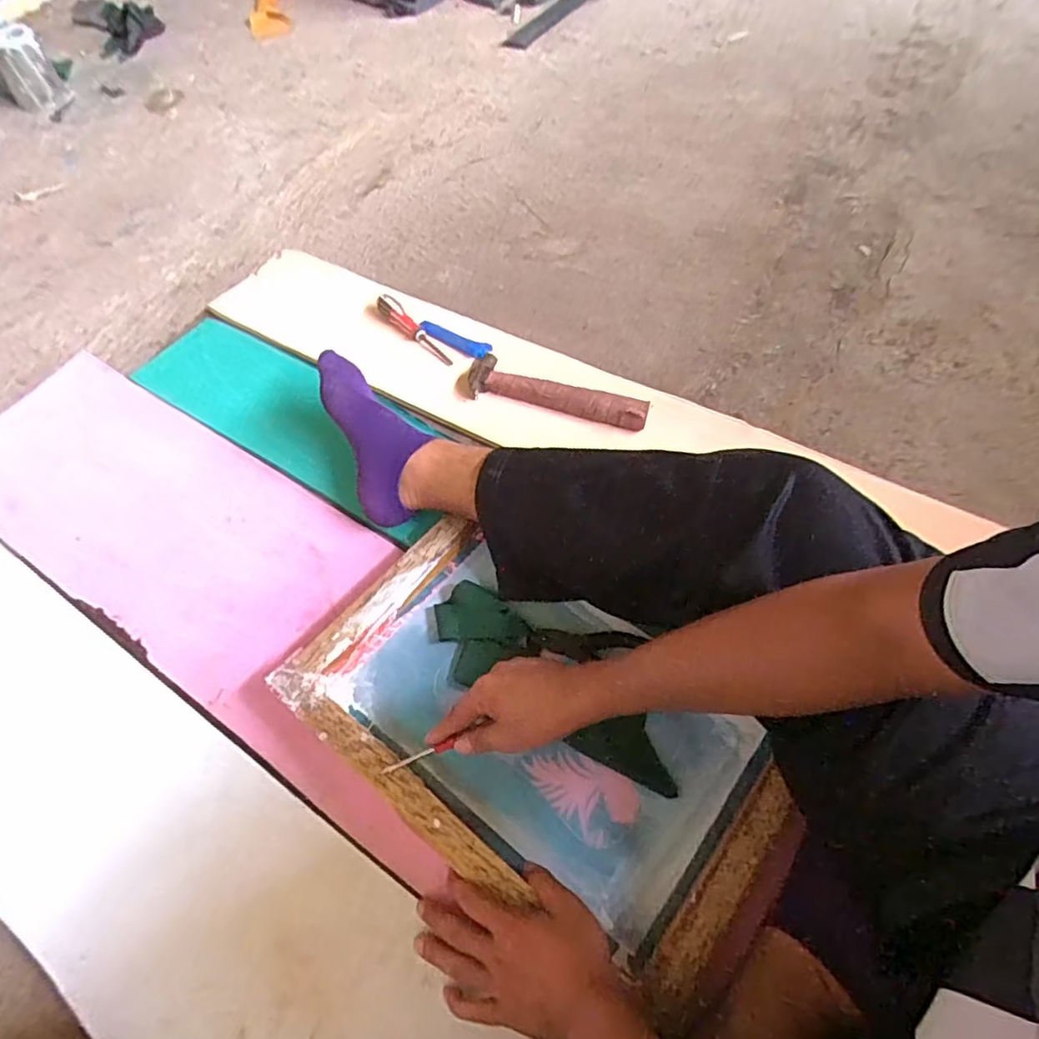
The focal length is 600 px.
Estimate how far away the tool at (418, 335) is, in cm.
88.7
